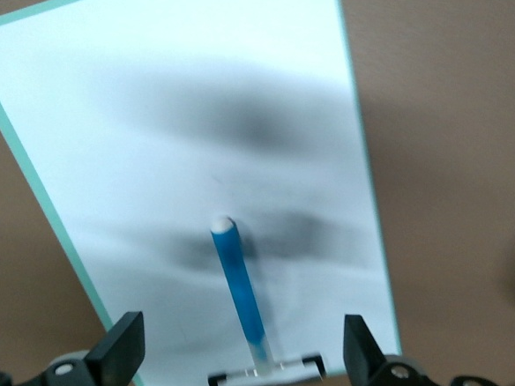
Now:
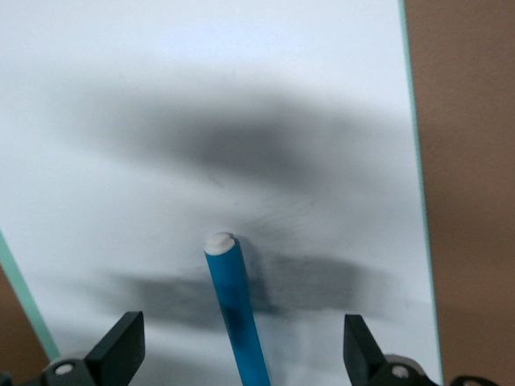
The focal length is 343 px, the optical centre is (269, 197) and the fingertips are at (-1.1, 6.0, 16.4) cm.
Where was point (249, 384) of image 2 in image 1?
[246, 325]
